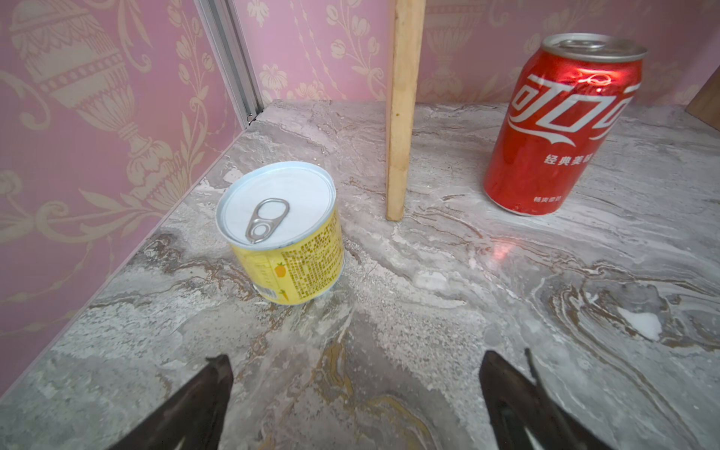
### Let's figure out how wide the tin at (276,218) is. In cm, please.
6.5 cm.

### What is the length of the tin at (276,218) at its widest or tallest, whichever is longer? In cm, please.
9.5 cm.

